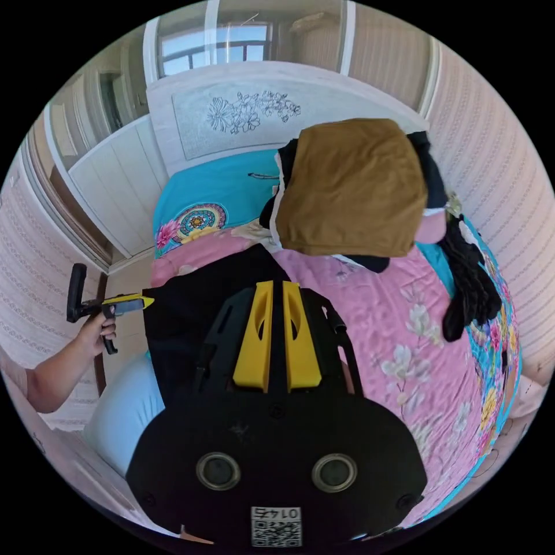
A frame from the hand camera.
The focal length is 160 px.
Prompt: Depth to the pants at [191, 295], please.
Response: 35.4 cm.

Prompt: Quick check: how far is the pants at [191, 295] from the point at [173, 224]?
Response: 32.9 cm.

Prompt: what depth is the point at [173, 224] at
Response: 49.5 cm.

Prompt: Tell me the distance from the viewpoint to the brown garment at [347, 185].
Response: 22.4 cm.

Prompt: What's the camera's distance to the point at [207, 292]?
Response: 35.9 cm.

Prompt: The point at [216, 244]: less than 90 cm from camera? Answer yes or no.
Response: Yes.

